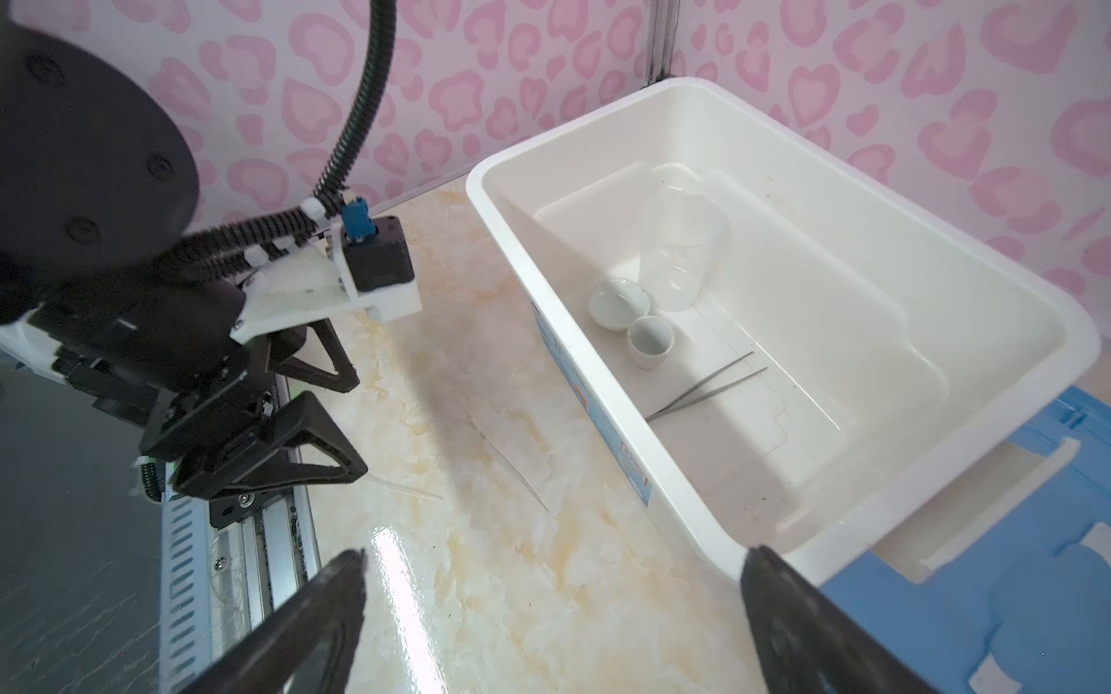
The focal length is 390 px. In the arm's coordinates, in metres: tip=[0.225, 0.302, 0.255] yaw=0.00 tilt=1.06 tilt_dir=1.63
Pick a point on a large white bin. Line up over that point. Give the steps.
Large white bin: at (916, 343)
Going straight down, the gripper lands at: (584, 605)
Error right in the image ~ 0.237 m
Error up in the image ~ 0.136 m
Image right, in the arm's axes = (cos(yaw), sin(yaw)) = (cos(0.00), sin(0.00)) = (1.000, 0.000)
Image up, in the arm's axes = (-sin(yaw), cos(yaw)) = (0.000, 1.000)
Move = error right * image right + error up * image up = 0.237 * (1.000, 0.000) + 0.136 * (0.000, 1.000) = (0.237, 0.136) m
Goal = tip + move = (0.225, 0.302) + (0.237, 0.136) = (0.462, 0.438) m
Distance to move = sqrt(0.237**2 + 0.136**2) = 0.273 m
Already lined up (within 0.02 m)? 0.273 >= 0.02, so no
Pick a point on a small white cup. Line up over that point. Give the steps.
Small white cup: at (650, 338)
Going straight down, the gripper lands at: (584, 605)
Error right in the image ~ 0.078 m
Error up in the image ~ 0.212 m
Image right, in the arm's axes = (cos(yaw), sin(yaw)) = (cos(0.00), sin(0.00)) = (1.000, 0.000)
Image up, in the arm's axes = (-sin(yaw), cos(yaw)) = (0.000, 1.000)
Move = error right * image right + error up * image up = 0.078 * (1.000, 0.000) + 0.212 * (0.000, 1.000) = (0.078, 0.212) m
Goal = tip + move = (0.225, 0.302) + (0.078, 0.212) = (0.303, 0.514) m
Distance to move = sqrt(0.078**2 + 0.212**2) = 0.226 m
Already lined up (within 0.02 m)? 0.226 >= 0.02, so no
